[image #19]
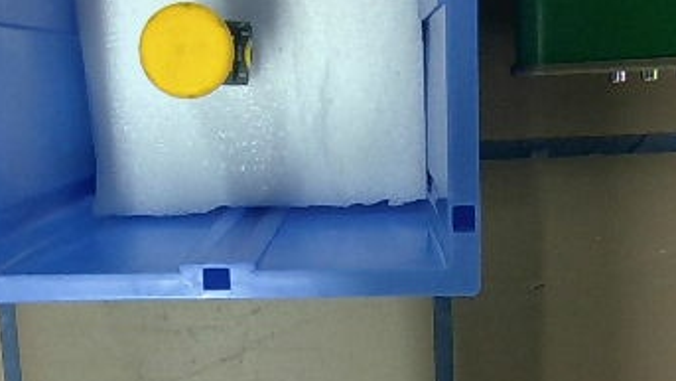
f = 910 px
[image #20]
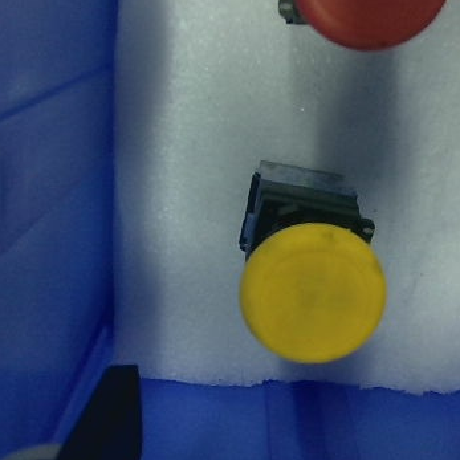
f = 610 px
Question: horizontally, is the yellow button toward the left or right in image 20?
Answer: Right.

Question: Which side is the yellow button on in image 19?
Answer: Left.

